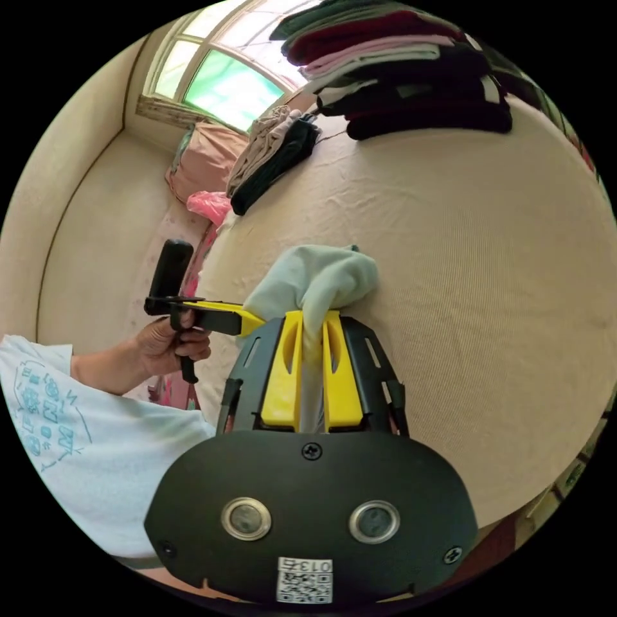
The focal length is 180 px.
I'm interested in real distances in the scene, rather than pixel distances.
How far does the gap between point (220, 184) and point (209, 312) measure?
6.917 feet

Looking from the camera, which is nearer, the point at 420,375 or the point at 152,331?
the point at 420,375

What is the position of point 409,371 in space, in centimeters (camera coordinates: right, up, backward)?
(9.0, -5.1, -13.9)

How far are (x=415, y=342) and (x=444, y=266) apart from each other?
7.8 cm

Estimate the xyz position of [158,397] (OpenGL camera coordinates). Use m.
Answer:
(-2.124, -1.213, -1.904)

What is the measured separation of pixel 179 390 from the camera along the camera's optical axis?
3.169 feet

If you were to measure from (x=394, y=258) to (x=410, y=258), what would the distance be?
1.8 centimetres

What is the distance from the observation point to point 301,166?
432 millimetres

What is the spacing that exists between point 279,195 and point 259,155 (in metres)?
0.188

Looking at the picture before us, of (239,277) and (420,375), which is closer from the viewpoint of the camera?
(420,375)

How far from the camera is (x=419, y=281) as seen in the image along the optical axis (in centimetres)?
15.4

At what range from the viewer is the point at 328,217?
0.273m

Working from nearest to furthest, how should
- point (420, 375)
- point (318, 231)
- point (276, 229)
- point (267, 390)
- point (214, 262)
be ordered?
point (267, 390), point (420, 375), point (318, 231), point (276, 229), point (214, 262)

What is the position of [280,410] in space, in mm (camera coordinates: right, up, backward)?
(-10, -37, -62)

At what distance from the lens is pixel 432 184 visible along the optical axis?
161 mm

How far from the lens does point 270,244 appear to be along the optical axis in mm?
375

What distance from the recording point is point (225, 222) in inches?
31.25

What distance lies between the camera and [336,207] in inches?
10.48

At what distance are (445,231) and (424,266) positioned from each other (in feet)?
0.157

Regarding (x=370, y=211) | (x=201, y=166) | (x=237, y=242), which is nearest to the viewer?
(x=370, y=211)

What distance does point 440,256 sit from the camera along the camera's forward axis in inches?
5.65

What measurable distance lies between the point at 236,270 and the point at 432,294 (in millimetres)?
448
